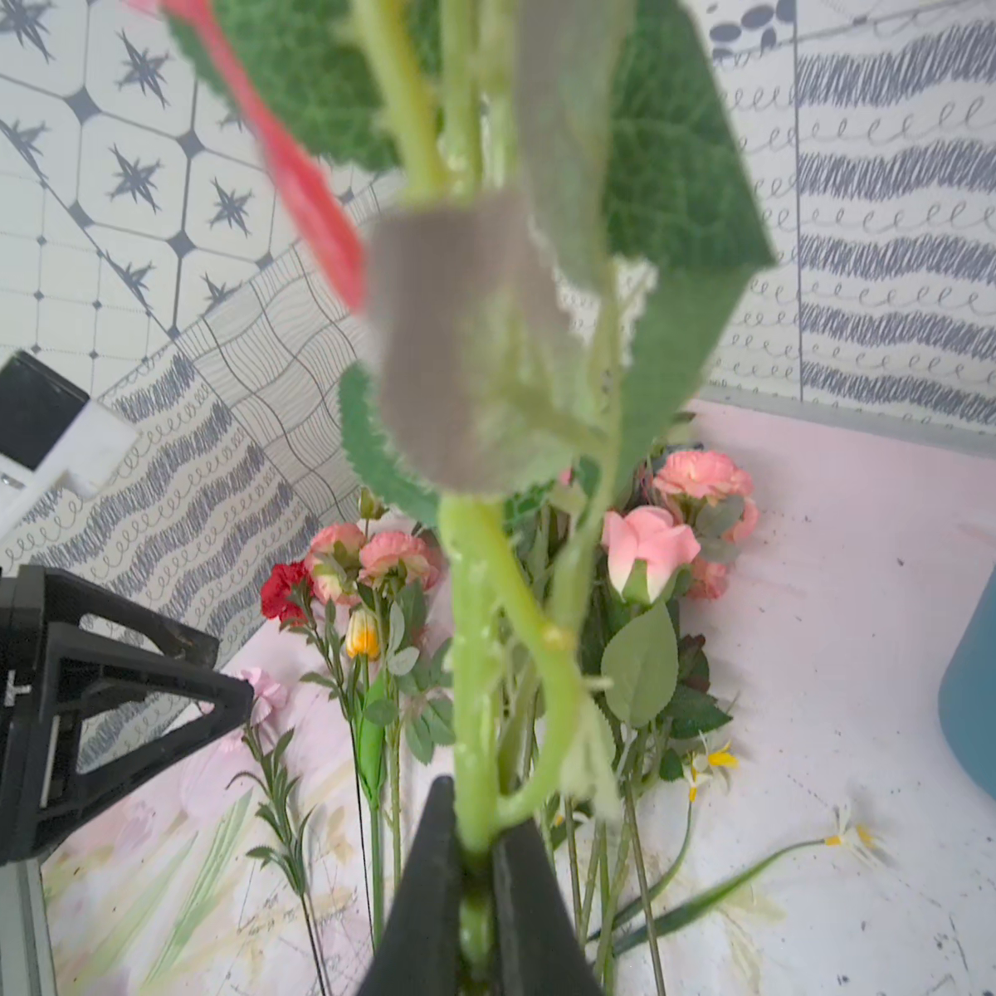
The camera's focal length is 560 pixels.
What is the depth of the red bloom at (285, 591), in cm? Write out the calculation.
Actual size ≈ 5.9 cm
Edges: (285, 563), (285, 625)
Apparent size = 625 - 563 = 62 px
Distance from the camera = focal length * actual size / apparent size = 560 * 5.9 / 62 = 53.3 cm
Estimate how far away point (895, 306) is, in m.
0.411
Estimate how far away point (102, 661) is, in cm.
18.6
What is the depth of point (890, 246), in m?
0.388
